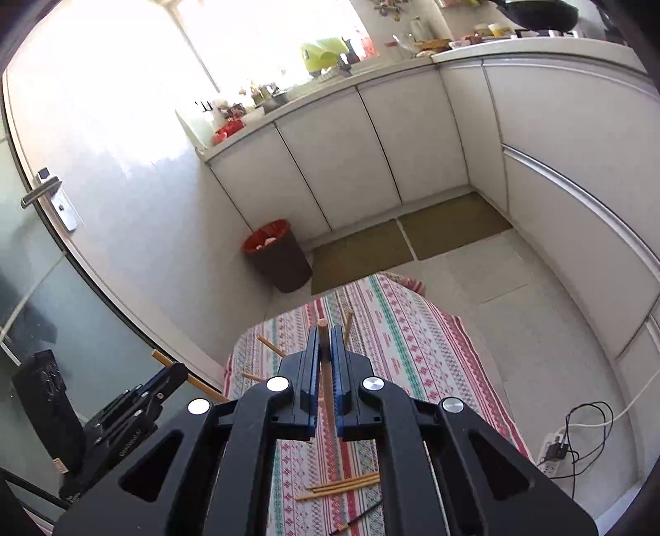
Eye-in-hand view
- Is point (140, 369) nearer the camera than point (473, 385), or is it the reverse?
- That's point (473, 385).
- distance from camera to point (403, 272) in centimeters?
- Approximately 103.4 centimetres.
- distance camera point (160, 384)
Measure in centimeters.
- Maybe 16.3 centimetres.
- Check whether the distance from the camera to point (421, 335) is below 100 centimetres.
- Yes.
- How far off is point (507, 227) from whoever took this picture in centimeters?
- Estimated at 91.6 centimetres.
